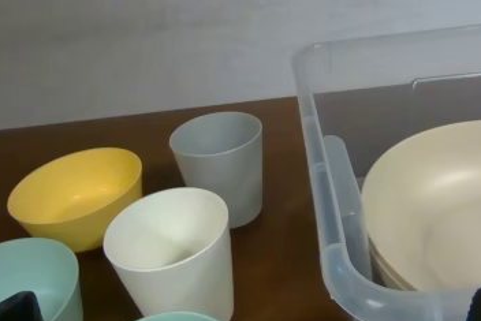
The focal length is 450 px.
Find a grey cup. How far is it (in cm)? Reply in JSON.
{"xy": [212, 133], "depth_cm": 39.7}
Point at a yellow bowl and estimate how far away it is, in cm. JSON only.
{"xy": [66, 201], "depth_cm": 44.4}
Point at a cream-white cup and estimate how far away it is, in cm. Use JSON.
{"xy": [167, 236], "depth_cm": 31.0}
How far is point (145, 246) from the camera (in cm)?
29.7
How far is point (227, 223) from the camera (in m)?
0.258
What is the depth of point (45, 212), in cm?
42.4
